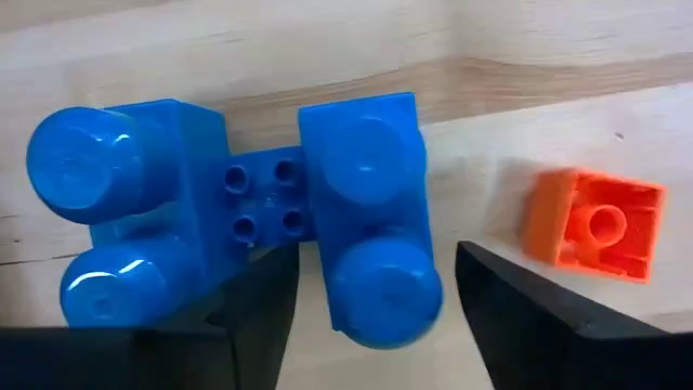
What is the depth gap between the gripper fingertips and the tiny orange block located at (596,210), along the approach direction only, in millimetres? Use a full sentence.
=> The approach depth from the fingertips to the tiny orange block located at (596,210) is about 11 millimetres.
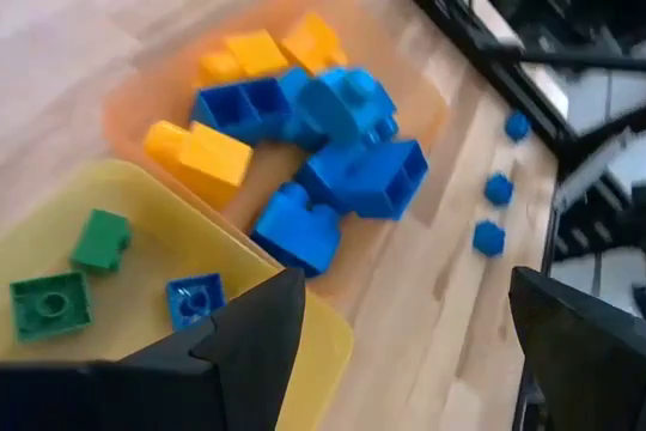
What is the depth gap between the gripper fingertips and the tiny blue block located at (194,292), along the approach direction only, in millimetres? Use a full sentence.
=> The approach depth from the fingertips to the tiny blue block located at (194,292) is about 124 millimetres.
